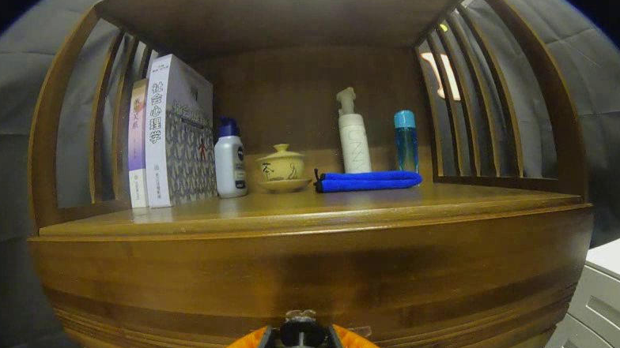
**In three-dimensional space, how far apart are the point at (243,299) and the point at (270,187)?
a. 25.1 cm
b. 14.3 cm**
a. 25.1 cm

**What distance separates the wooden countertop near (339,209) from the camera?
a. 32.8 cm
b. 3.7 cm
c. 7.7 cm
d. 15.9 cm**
d. 15.9 cm

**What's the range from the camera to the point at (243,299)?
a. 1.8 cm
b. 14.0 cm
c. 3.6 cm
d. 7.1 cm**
b. 14.0 cm

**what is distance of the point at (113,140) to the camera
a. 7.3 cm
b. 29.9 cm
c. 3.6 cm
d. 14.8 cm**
b. 29.9 cm

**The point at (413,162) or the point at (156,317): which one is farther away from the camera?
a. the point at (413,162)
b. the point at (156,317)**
a. the point at (413,162)

